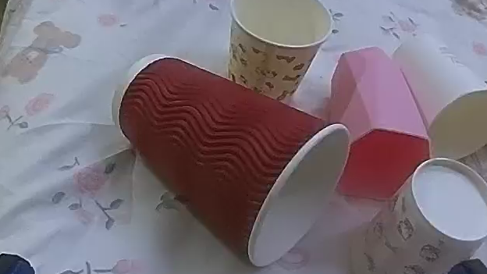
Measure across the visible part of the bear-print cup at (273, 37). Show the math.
Actual size ≈ 5.8 cm
Endpoints: (231, 17), (314, 58)
Apparent size = sqrt((314 - 231)^2 + (58 - 17)^2) = 93 px
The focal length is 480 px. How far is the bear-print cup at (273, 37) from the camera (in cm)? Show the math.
Depth = focal length * actual size / apparent size = 480 * 5.8 / 93 = 29.9 cm
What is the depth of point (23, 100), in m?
0.302
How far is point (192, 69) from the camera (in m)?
0.283
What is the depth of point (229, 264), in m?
0.259
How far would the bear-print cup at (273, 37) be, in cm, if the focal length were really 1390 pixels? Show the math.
Depth = focal length * actual size / apparent size = 1390 * 5.8 / 93 = 86.7 cm
